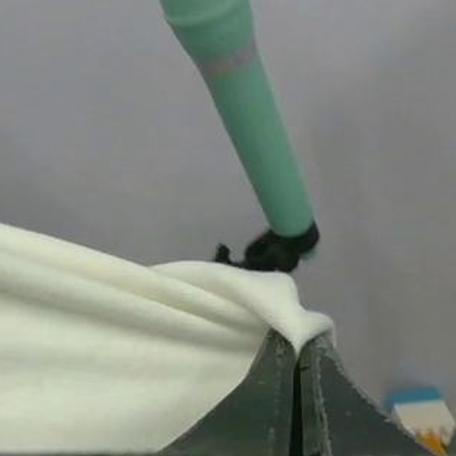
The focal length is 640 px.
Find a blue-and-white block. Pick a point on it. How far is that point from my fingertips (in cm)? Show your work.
Where the fingertips would meet: at (299, 340), depth ≈ 15.0 cm
Blue-and-white block: at (418, 414), depth ≈ 72.2 cm
Ahead = object depth − fingertip depth = 72.2 − 15.0 = 57.2 cm
Right of the fingertips ≈ 13.0 cm
Down from the fingertips ≈ 14.9 cm
Straight-line distance = √(ahead² + right² + down²) = √(57.2² + 13.0² + 14.9²) = 60.5 cm
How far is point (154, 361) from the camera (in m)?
0.166
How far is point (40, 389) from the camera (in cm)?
16.8
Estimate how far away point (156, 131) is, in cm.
62.1
